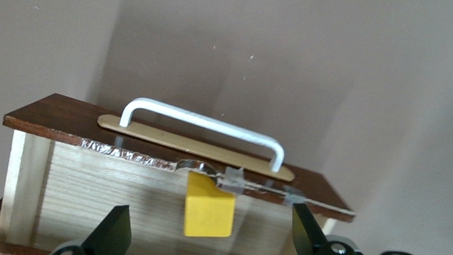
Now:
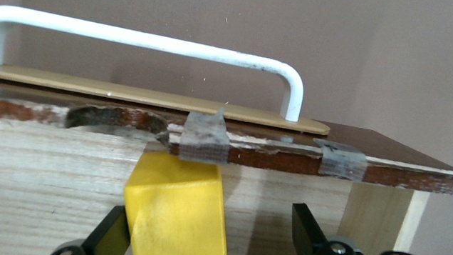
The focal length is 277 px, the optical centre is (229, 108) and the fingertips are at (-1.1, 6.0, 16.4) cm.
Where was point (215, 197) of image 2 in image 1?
[231, 205]
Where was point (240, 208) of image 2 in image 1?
[239, 208]
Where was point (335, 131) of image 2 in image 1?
[298, 176]
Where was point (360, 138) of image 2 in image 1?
[310, 183]
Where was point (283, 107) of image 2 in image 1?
[270, 163]
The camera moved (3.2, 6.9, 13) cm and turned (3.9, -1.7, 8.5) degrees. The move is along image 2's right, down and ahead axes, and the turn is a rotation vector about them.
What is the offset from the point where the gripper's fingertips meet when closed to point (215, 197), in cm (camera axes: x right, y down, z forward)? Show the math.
Match in image 1: (231, 205)
Lens distortion: small
Corrected for the turn = (231, 205) rotated by (-3.9, 1.7, -8.5) degrees = (256, 225)
Shift in x = 256 - 215 = 41 px
Pixels from centre = 256 - 229 = 27 px
Depth = (focal length · move right - pixels from centre · move ahead) / shift = (277 · 3.2 - 27 · 13) / 41 = (886.4 - 351) / 41 = 535.4 / 41 = 13.1 cm
Right of the camera = (x - centre x) · depth / focal length = (215 - 229) · 13.1 / 277 = -0.7 cm
Down from the camera = (y - centre y) · depth / focal length = (197 - 108) · 13.1 / 277 = 4.2 cm
From the fingertips = (right, down, depth) - fingertips = (-0.7, 4.2, 13.1) - (-1.1, 6.0, 16.4) = (0.4, -1.8, -3.3) cm
Between the fingers? no
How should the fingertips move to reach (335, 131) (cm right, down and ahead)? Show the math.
Match in image 1: (298, 176)
Lens distortion: small
Corrected for the turn = (298, 176) rotated by (-3.9, 1.7, -8.5) degrees = (319, 185)
Shift in y = 185 - 131 = 54 px
Pixels from centre = 185 - 108 = 77 px
Depth = (focal length · move down - pixels from centre · move ahead) / shift = (277 · 6.9 - 77 · 13) / 54 = (1911.3 - 1001) / 54 = 910.3 / 54 = 16.9 cm
Right of the camera = (x - centre x) · depth / focal length = (335 - 229) · 16.9 / 277 = 6.5 cm
Down from the camera = (y - centre y) · depth / focal length = (131 - 108) · 16.9 / 277 = 1.4 cm
From the fingertips = (right, down, depth) - fingertips = (6.5, 1.4, 16.9) - (-1.1, 6.0, 16.4) = (7.6, -4.6, 0.5) cm
Between the fingers? no
